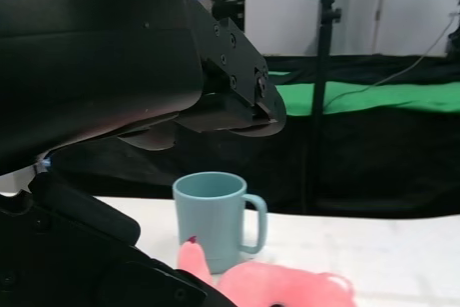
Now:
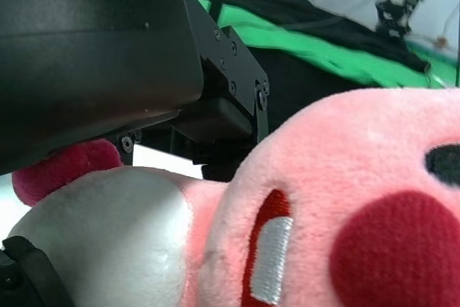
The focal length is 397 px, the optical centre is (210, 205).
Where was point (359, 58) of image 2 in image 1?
[454, 90]
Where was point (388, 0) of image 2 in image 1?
out of view
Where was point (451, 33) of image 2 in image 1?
out of view
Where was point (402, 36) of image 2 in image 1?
out of view
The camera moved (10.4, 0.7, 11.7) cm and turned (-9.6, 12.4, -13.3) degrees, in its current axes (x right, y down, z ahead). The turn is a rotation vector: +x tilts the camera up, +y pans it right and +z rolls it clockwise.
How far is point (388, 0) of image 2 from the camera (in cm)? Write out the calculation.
Match in image 1: out of view, so can't triangulate
Estimated depth: about 101.6 cm
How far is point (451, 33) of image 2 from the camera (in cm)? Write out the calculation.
Match in image 1: out of view, so can't triangulate
Estimated depth: about 154.4 cm
